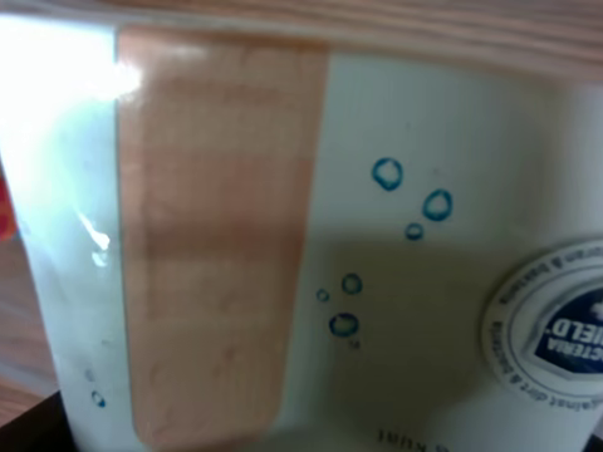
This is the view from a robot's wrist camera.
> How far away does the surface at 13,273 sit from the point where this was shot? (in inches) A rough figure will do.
~10in.
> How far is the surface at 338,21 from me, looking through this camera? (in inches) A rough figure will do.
~8in.
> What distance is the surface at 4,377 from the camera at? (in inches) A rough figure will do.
~10in.
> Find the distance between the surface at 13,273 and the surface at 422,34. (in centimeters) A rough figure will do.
~28cm.
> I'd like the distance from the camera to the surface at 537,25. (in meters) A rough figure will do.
~0.19m.
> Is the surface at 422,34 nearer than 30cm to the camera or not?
Yes.
